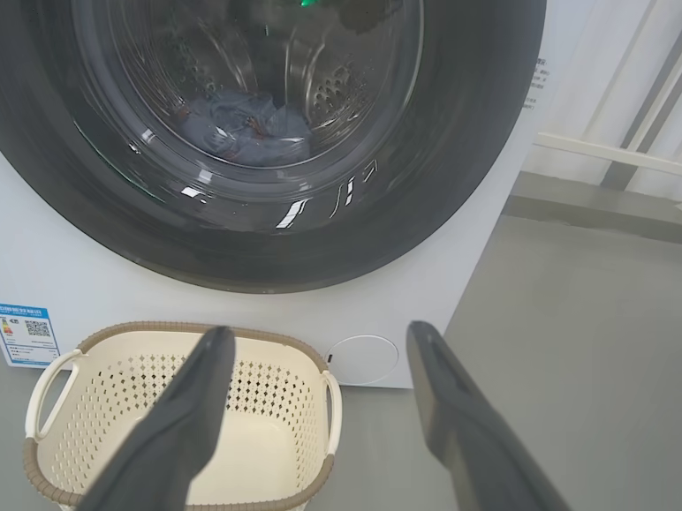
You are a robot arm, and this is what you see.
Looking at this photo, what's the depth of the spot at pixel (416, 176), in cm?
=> ~41.0 cm
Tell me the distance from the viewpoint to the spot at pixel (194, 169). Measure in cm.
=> ~44.1 cm
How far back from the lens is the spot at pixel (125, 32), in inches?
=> ~14.8 in
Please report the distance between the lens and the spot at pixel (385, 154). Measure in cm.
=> ~42.4 cm
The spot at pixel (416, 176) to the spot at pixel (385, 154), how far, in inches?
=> ~1.6 in
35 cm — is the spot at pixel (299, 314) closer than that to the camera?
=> No
